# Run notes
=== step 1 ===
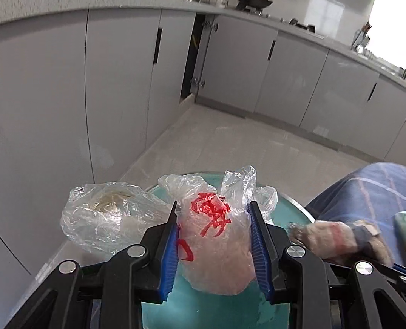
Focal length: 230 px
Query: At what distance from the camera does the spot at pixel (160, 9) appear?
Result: 70.5 cm
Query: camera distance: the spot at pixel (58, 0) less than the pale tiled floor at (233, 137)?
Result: Yes
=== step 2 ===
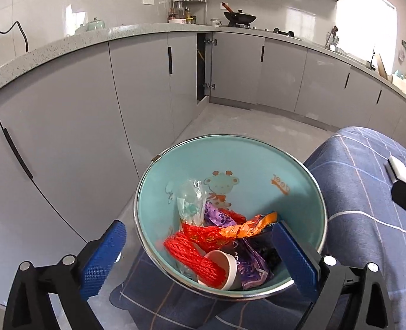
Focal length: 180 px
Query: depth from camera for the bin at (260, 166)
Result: 27.9 cm
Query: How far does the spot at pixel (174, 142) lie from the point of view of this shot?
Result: 121.1 cm
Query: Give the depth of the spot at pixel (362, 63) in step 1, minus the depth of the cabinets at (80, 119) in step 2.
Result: 80.6 cm
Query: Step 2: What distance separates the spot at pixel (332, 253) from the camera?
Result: 13.3 cm
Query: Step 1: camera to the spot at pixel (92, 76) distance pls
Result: 54.8 cm
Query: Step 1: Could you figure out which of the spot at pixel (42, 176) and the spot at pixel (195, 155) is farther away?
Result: The spot at pixel (195, 155)
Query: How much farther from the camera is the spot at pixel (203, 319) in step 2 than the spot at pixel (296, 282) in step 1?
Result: 17.7 cm
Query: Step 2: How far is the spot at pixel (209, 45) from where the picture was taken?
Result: 138.6 cm
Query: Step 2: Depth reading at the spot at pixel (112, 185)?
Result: 65.7 cm
